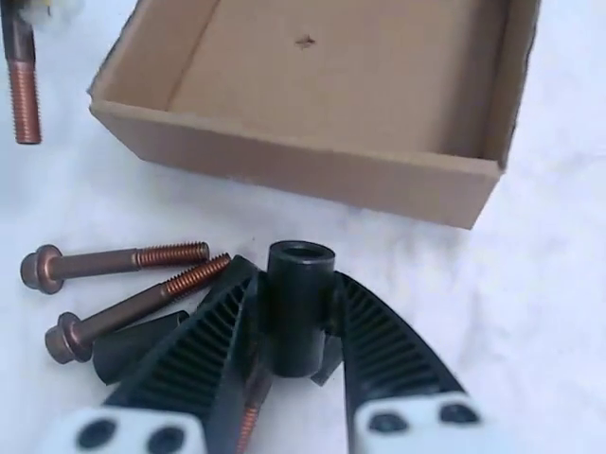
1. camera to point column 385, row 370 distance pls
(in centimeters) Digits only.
8.9
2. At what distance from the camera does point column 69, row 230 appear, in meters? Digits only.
0.202
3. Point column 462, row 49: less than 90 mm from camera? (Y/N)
N
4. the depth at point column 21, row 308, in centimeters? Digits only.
18.9
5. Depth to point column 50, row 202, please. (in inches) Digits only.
8.2
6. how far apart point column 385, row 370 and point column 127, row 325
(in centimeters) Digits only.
12.3
